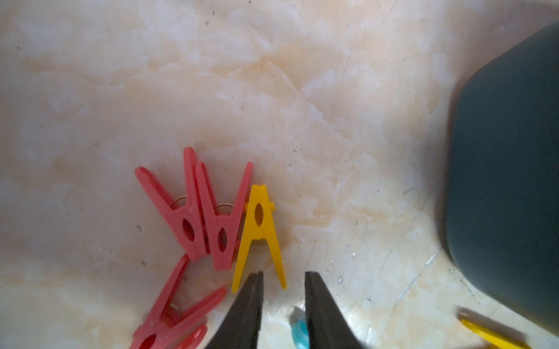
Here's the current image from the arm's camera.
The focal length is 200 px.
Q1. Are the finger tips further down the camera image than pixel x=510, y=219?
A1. yes

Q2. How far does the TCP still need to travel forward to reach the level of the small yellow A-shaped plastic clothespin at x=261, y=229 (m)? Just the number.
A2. 0.021

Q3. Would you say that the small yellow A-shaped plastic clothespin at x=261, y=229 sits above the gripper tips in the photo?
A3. yes

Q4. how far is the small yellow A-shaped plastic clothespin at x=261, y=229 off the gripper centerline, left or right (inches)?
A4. left by 0.5

